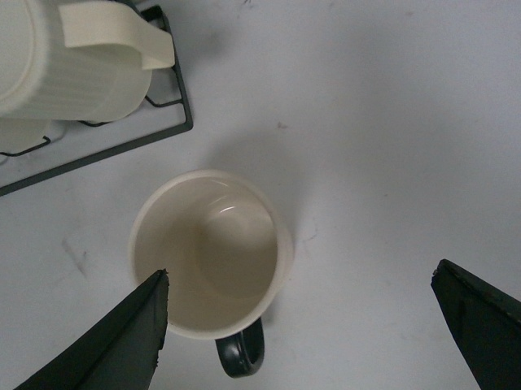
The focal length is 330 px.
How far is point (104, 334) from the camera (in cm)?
7.2
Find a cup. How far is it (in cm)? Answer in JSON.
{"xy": [210, 251], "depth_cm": 26.6}
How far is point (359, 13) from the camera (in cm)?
27.7
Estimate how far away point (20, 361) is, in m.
0.280
